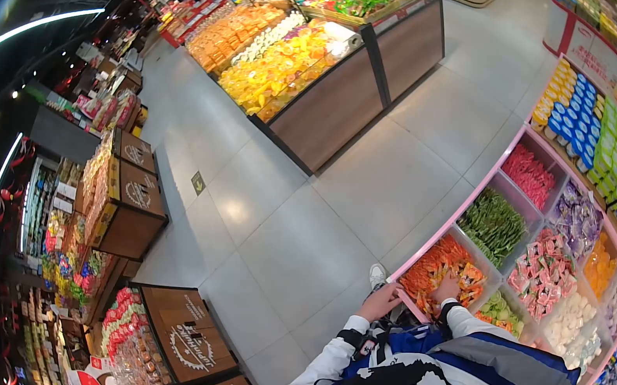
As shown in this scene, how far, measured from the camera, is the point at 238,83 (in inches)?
54.16

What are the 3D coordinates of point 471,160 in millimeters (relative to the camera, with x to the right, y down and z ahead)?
(1103, -233, 1348)

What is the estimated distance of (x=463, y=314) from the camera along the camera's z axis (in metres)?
0.412

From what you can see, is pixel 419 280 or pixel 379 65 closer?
pixel 419 280

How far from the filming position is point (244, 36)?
1450 mm

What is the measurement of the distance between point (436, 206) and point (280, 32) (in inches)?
62.24

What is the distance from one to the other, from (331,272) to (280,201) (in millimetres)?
698

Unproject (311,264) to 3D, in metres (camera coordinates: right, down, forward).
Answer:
(0.018, 0.486, 1.558)

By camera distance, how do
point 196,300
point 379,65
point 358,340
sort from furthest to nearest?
point 196,300 > point 379,65 > point 358,340

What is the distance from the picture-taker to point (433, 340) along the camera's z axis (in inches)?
15.15

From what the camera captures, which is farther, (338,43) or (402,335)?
(338,43)

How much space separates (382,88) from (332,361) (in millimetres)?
1562

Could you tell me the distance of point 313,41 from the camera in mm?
1228

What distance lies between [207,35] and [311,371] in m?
2.348

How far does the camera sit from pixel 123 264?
2174 mm

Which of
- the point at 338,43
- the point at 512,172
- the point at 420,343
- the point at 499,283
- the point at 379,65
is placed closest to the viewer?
the point at 420,343

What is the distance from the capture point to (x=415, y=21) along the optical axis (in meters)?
1.139

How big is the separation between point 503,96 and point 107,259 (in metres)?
4.223

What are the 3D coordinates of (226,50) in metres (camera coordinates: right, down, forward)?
(-0.603, -1.042, 1.450)

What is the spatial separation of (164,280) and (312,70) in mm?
2388

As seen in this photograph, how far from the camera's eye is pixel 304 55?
1201mm

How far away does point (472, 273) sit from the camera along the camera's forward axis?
603 millimetres

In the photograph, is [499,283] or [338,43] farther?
[338,43]
